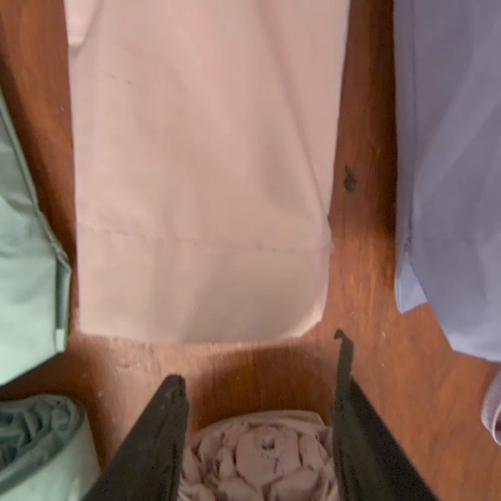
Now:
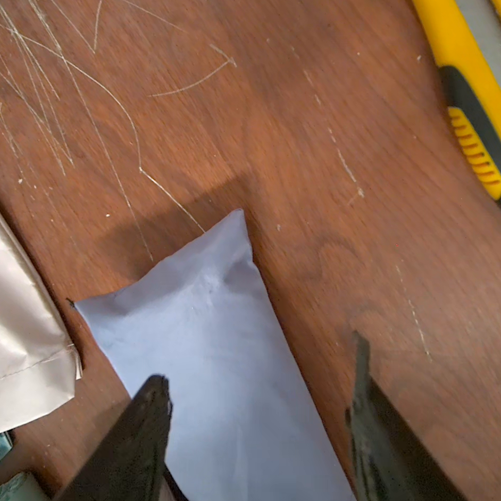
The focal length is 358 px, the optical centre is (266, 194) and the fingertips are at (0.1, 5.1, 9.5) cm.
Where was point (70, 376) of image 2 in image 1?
[314, 287]
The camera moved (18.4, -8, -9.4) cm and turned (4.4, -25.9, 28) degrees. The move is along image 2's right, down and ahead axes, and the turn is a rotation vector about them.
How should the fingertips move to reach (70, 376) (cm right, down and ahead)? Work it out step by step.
In image 1: (314, 287)
Lens distortion: small
With the camera's turn undone = (314, 287) rotated by (-4.4, 25.9, -28) degrees = (560, 253)
Parallax in x = 560 − 70 = 490 px
Pixels from centre = 560 − 266 = 294 px
Depth = (focal length × move right − pixels from centre × move ahead) / parallax = (358 × 18.4 − 294 × (-9.4)) / 490 = (6587.2 − (-2763.6)) / 490 = 9350.8 / 490 = 19.1 cm
Right of the camera ≈ -10.4 cm
Down from the camera ≈ 9.1 cm
Offset = (right, down, depth) − fingertips = (-10.4, 9.1, 19.1) − (0.1, 5.1, 9.5) = (-10.5, 4.0, 9.6) cm
Between the fingers? no
